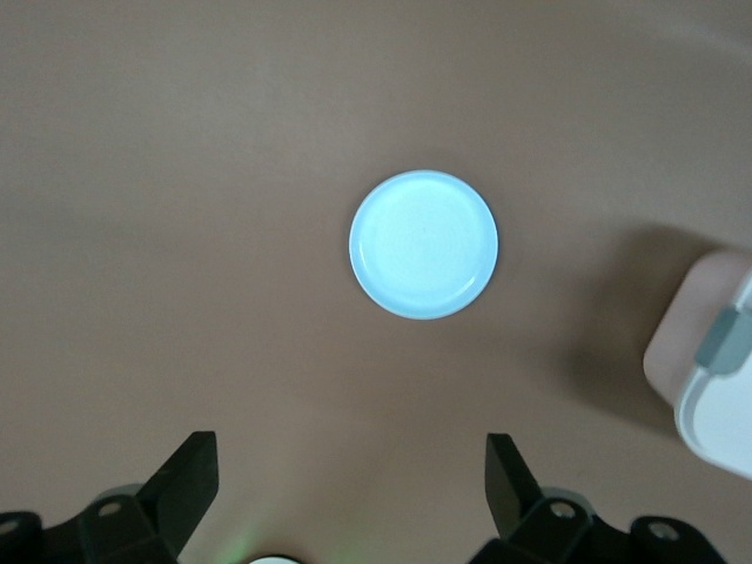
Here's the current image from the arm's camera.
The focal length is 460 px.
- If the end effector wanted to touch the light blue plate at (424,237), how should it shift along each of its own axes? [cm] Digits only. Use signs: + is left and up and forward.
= (-6.7, +8.8, +43.1)
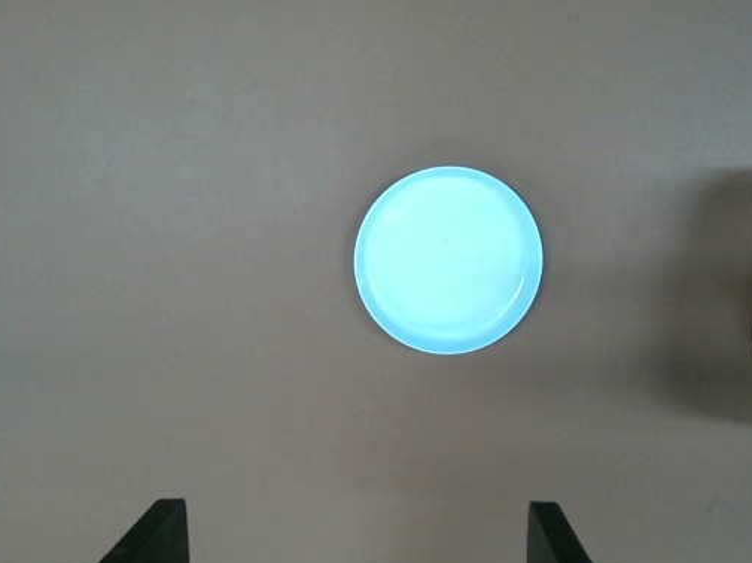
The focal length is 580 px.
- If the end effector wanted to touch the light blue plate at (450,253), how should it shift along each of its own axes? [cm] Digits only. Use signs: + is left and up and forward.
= (-6.7, +8.8, +43.0)
